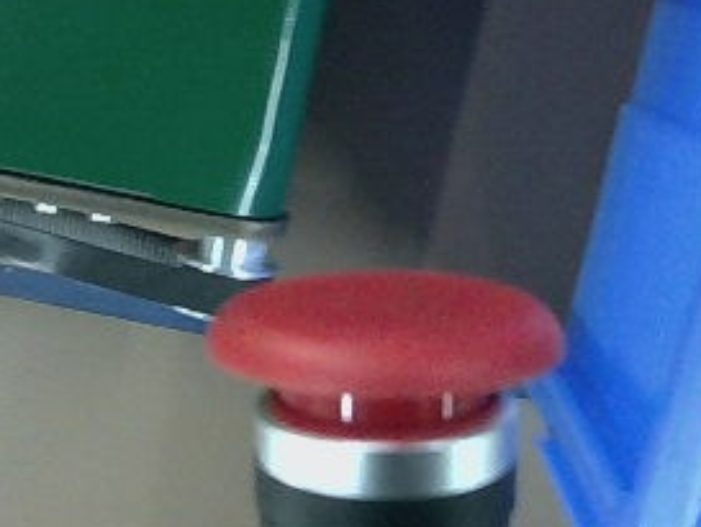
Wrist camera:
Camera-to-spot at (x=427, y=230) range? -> 14.1 inches
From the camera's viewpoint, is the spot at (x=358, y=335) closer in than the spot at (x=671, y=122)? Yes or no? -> yes
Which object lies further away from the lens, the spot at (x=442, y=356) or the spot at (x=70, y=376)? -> the spot at (x=70, y=376)
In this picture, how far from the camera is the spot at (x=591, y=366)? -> 12.8 inches
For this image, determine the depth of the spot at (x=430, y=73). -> 13.6 inches
